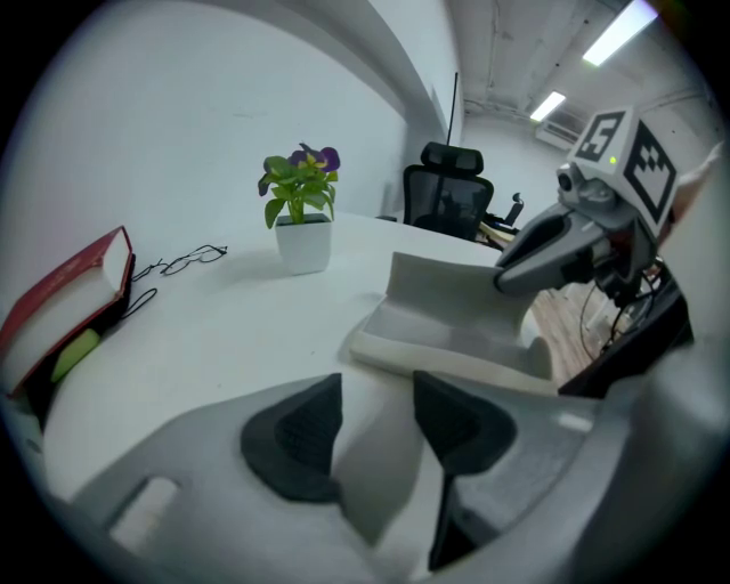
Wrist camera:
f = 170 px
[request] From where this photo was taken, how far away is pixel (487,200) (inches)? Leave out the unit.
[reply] 30.1
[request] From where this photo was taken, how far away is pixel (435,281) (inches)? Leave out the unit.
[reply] 6.3
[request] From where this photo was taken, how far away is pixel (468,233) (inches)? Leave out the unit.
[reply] 34.4
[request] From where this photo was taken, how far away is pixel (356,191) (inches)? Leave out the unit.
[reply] 27.7
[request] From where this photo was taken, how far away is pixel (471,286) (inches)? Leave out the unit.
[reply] 5.9
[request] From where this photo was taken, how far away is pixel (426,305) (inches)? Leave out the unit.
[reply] 6.6
